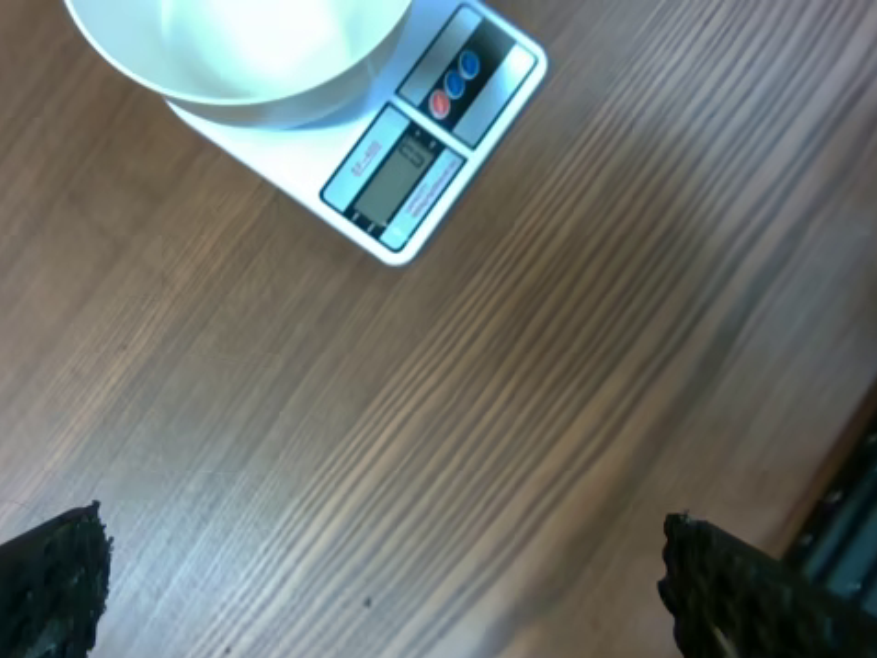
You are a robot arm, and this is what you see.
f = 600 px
Q: My fingers vs the scale located at 379,164: how far apart, left to right, in millimeters?
A: 10 mm to the left
Q: Teleop check — nudging the hand 210 mm forward, would it still be short of the scale located at 379,164? True or false?
A: true
Q: I'd like to know the vertical offset, gripper frame, from my fingers' line to the scale located at 379,164. [millimeters]
A: 11 mm up
